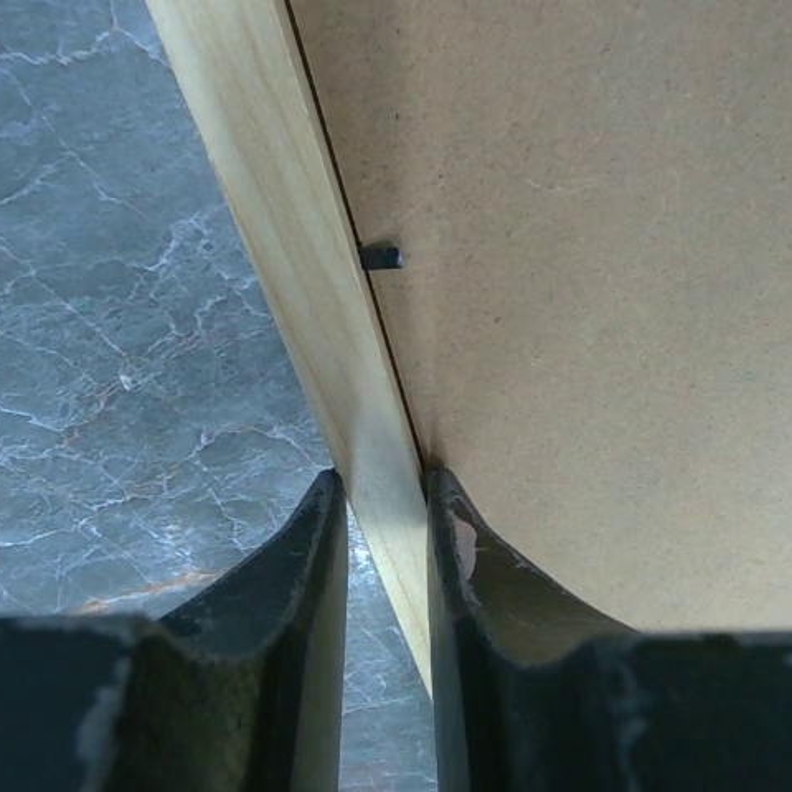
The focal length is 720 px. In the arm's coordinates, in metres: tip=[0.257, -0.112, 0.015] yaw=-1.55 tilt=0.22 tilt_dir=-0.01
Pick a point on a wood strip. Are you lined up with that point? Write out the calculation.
Wood strip: at (228, 37)
Where the gripper would land: (388, 486)
Offset right in the picture ~ -0.020 m
Offset up in the picture ~ 0.087 m
Picture right, in the arm's axes = (cos(yaw), sin(yaw)) = (cos(-1.55), sin(-1.55)) = (0.021, -1.000)
Picture up, in the arm's axes = (-sin(yaw), cos(yaw)) = (1.000, 0.021)
Move = offset right * picture right + offset up * picture up = -0.020 * (0.021, -1.000) + 0.087 * (1.000, 0.021) = (0.087, 0.022) m
New position = tip + move = (0.257, -0.112) + (0.087, 0.022) = (0.344, -0.090) m
Distance to move = sqrt(0.087**2 + 0.022**2) = 0.090 m
Lined up (within 0.02 m)? 0.090 >= 0.02, so no
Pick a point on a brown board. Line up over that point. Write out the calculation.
Brown board: at (728, 205)
Where the gripper would land: (388, 486)
Offset right in the picture ~ 0.057 m
Offset up in the picture ~ 0.059 m
Picture right, in the arm's axes = (cos(yaw), sin(yaw)) = (cos(-1.55), sin(-1.55)) = (0.021, -1.000)
Picture up, in the arm's axes = (-sin(yaw), cos(yaw)) = (1.000, 0.021)
Move = offset right * picture right + offset up * picture up = 0.057 * (0.021, -1.000) + 0.059 * (1.000, 0.021) = (0.060, -0.056) m
New position = tip + move = (0.257, -0.112) + (0.060, -0.056) = (0.317, -0.168) m
Distance to move = sqrt(0.060**2 + (-0.056)**2) = 0.082 m
Lined up before moving (within 0.02 m)? 0.082 >= 0.02, so no
